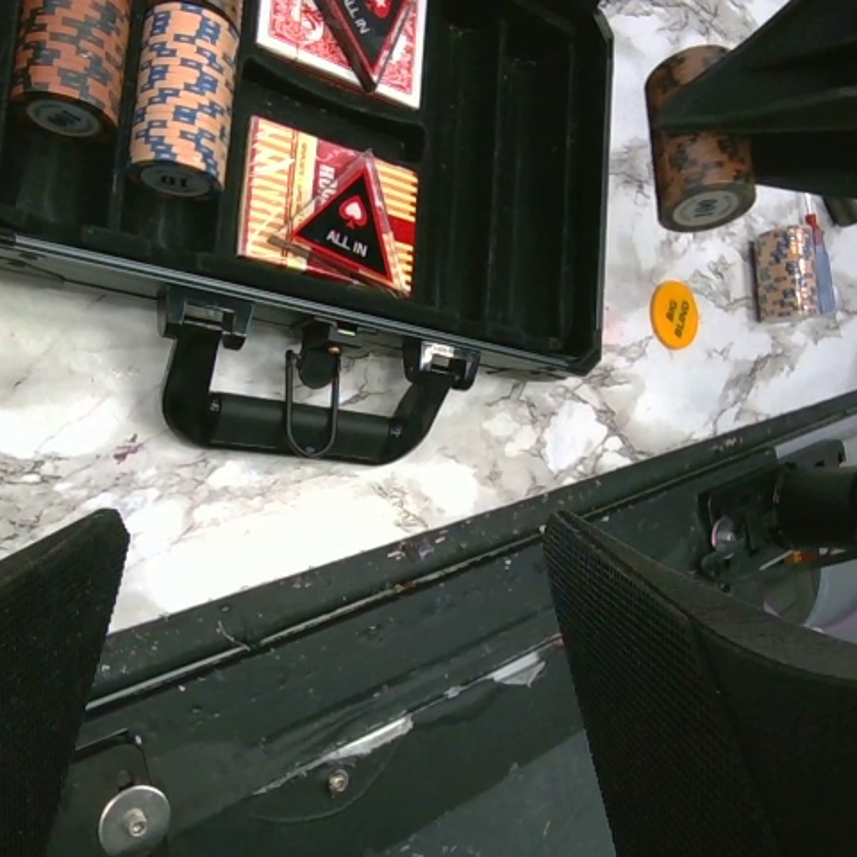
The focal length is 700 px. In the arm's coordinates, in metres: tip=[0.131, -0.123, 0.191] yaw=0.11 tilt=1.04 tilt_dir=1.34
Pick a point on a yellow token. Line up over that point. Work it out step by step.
Yellow token: at (673, 304)
Spot straight below the gripper: (139, 507)
Offset right in the picture: about 0.370 m
Offset up in the picture: about 0.141 m
Picture right, in the arm's axes = (cos(yaw), sin(yaw)) = (cos(0.11), sin(0.11)) = (0.994, 0.110)
Picture up, in the arm's axes = (-sin(yaw), cos(yaw)) = (-0.110, 0.994)
Move = offset right * picture right + offset up * picture up = 0.370 * (0.994, 0.110) + 0.141 * (-0.110, 0.994) = (0.352, 0.181) m
Target = tip + move = (0.131, -0.123) + (0.352, 0.181) = (0.483, 0.058) m
Length of the move = sqrt(0.352^2 + 0.181^2) = 0.396 m
Lined up before the move (within 0.02 m)? 0.396 >= 0.02, so no
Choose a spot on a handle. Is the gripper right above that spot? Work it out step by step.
Handle: at (222, 420)
Spot straight below the gripper: (139, 507)
Offset right in the picture: about 0.030 m
Offset up in the picture: about 0.038 m
Picture right, in the arm's axes = (cos(yaw), sin(yaw)) = (cos(0.11), sin(0.11)) = (0.994, 0.110)
Picture up, in the arm's axes = (-sin(yaw), cos(yaw)) = (-0.110, 0.994)
Move = offset right * picture right + offset up * picture up = 0.030 * (0.994, 0.110) + 0.038 * (-0.110, 0.994) = (0.026, 0.041) m
Target = tip + move = (0.131, -0.123) + (0.026, 0.041) = (0.157, -0.082) m
Length of the move = sqrt(0.026^2 + 0.041^2) = 0.049 m
Lined up (within 0.02 m)? 0.049 >= 0.02, so no
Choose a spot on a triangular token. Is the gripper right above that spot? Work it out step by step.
Triangular token: at (365, 25)
Spot straight below the gripper: (139, 507)
Offset right in the picture: about 0.092 m
Offset up in the picture: about 0.233 m
Picture right, in the arm's axes = (cos(yaw), sin(yaw)) = (cos(0.11), sin(0.11)) = (0.994, 0.110)
Picture up, in the arm's axes = (-sin(yaw), cos(yaw)) = (-0.110, 0.994)
Move = offset right * picture right + offset up * picture up = 0.092 * (0.994, 0.110) + 0.233 * (-0.110, 0.994) = (0.066, 0.242) m
Target = tip + move = (0.131, -0.123) + (0.066, 0.242) = (0.197, 0.119) m
Length of the move = sqrt(0.066^2 + 0.242^2) = 0.251 m
Lined up (within 0.02 m)? 0.251 >= 0.02, so no
